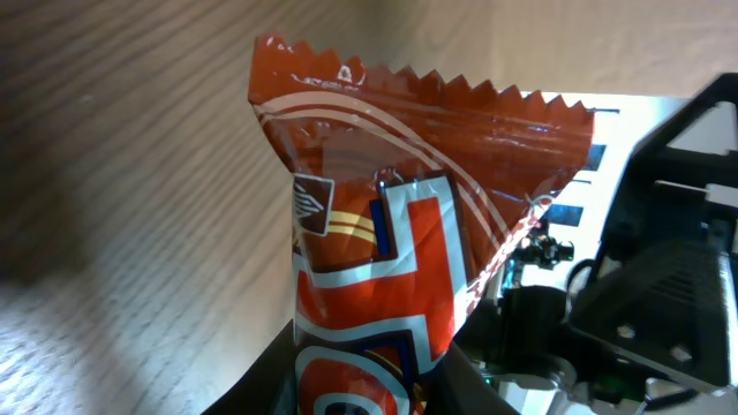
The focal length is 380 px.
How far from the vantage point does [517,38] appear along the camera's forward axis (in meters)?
0.703

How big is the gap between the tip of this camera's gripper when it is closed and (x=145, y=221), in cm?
7.5

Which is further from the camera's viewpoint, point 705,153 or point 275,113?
point 705,153

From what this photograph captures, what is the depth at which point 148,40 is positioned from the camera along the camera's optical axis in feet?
0.342

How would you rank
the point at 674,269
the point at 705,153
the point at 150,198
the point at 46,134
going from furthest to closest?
the point at 705,153
the point at 674,269
the point at 150,198
the point at 46,134

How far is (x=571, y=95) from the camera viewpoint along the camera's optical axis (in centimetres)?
74.5

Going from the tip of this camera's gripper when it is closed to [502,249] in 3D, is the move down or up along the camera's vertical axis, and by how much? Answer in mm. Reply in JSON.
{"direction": "up", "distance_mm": 26}

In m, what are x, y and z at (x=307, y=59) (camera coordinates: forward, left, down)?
(0.063, 0.011, -0.025)

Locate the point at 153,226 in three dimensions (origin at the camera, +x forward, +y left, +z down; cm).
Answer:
(11.5, 6.7, 0.6)

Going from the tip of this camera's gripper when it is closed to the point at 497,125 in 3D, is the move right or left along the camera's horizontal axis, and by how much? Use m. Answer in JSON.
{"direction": "right", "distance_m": 0.022}

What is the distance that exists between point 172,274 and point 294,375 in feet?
0.254

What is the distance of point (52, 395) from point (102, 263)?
3.5 centimetres

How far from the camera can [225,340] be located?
15.3 cm

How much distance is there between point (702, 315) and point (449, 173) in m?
0.163

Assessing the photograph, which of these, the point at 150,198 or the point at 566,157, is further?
the point at 150,198

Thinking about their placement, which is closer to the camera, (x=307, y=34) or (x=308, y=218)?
(x=308, y=218)

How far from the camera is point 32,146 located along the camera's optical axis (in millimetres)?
84

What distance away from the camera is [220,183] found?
138mm

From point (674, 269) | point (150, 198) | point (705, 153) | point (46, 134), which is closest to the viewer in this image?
point (46, 134)

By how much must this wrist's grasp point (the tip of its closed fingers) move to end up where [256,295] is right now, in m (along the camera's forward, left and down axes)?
(0.073, 0.051, 0.006)

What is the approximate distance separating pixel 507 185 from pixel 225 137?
4.24 inches

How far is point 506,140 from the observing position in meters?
0.063

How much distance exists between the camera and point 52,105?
0.282ft

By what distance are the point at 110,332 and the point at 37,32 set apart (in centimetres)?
7.9

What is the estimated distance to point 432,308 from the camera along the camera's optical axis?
63 mm

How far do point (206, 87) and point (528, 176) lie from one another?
0.109m

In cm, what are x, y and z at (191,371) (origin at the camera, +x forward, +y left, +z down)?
(13.8, 6.7, 6.1)
